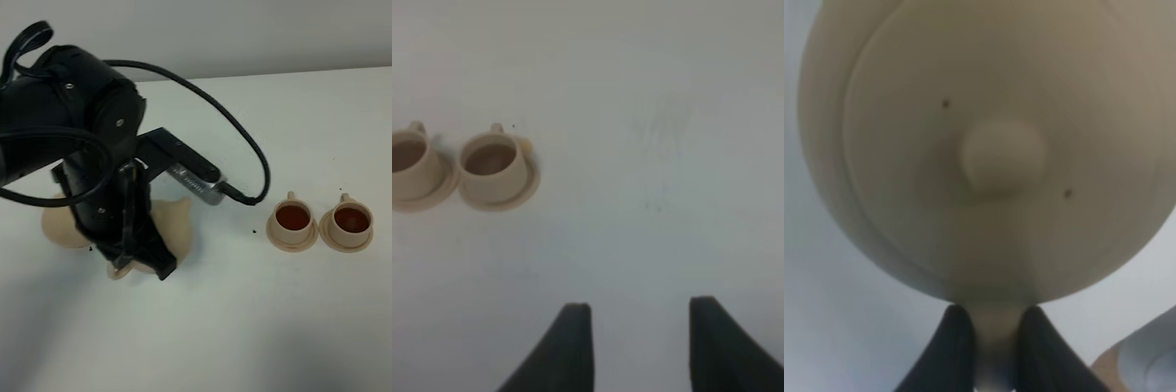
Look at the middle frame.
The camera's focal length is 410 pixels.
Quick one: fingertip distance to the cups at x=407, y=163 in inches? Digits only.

13.2

